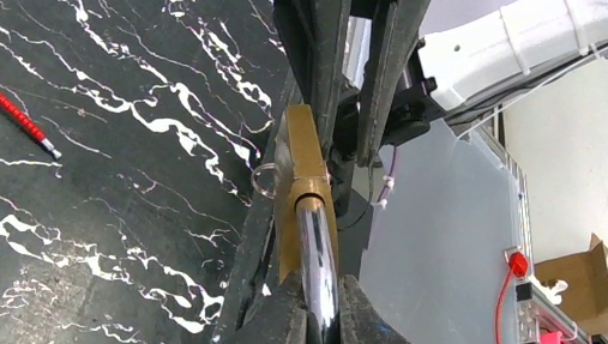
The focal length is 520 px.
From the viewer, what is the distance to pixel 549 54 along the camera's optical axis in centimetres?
46.3

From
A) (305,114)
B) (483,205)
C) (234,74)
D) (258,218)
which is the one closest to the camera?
(305,114)

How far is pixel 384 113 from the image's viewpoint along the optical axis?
0.632ft

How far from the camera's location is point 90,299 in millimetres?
349

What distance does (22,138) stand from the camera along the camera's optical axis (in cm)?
36.1

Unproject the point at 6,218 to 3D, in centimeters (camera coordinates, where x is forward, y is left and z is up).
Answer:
(33.3, 18.7, -3.0)

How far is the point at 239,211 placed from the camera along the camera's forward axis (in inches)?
18.71

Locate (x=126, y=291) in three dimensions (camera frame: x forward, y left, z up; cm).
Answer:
(36.9, 12.6, -8.6)

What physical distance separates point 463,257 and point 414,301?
0.169 meters

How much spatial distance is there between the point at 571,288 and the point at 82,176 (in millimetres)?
2194

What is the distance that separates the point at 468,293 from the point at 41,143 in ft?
1.916

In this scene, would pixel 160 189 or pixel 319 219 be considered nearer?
pixel 319 219

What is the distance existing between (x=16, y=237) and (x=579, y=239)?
8.441ft

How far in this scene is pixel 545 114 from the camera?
3002 mm

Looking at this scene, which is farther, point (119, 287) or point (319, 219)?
point (119, 287)

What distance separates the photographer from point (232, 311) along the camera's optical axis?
429 mm

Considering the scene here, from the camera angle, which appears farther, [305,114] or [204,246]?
[204,246]

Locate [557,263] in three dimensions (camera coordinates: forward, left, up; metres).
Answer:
(2.215, -1.125, -0.403)

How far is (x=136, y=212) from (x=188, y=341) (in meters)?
0.105

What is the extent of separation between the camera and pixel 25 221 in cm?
34.1

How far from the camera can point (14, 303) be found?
31.6 centimetres

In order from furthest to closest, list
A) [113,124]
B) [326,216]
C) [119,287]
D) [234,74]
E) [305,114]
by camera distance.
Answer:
[234,74], [113,124], [119,287], [305,114], [326,216]

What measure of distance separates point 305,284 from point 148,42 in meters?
0.405
